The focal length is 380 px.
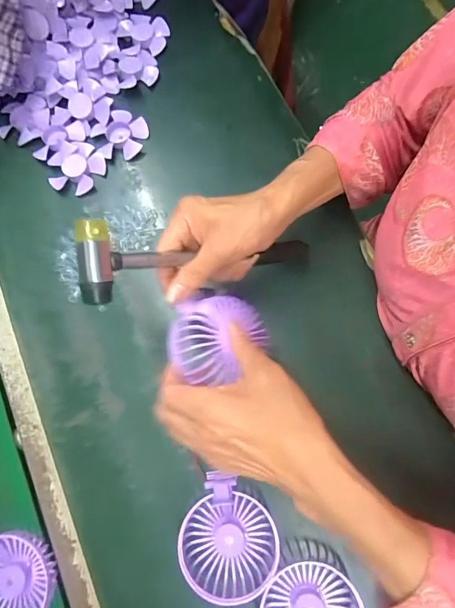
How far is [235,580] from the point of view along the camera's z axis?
0.36m

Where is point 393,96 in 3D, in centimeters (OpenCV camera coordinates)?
(15.6, -19.5, 36.1)

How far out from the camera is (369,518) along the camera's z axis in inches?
9.84

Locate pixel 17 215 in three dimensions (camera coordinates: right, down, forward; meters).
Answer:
(-0.258, -0.109, 0.472)

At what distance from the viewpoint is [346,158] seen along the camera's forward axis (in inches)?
13.97

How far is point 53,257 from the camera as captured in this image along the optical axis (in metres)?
0.46

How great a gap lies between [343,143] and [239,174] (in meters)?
0.16

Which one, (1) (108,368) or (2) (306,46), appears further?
(2) (306,46)

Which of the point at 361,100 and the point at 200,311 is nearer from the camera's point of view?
the point at 200,311

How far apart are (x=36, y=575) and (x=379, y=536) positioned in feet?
1.08

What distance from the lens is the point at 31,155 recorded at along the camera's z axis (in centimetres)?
48.6

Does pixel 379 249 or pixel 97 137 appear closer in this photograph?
pixel 379 249

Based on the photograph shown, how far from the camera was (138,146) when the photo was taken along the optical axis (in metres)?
0.48

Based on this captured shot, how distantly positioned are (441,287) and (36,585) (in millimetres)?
457

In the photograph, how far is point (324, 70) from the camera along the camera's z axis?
4.647 feet

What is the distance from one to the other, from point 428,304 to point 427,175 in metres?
0.10

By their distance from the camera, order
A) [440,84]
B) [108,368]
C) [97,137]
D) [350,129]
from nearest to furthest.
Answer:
[440,84] < [350,129] < [108,368] < [97,137]

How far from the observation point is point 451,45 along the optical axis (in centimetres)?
30.2

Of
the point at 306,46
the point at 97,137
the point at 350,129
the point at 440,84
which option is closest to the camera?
the point at 440,84

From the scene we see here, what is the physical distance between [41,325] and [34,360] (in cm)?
4.0

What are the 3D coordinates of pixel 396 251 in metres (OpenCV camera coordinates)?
(0.154, -0.047, 0.350)

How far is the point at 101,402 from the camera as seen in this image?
41.2cm

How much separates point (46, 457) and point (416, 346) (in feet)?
1.26
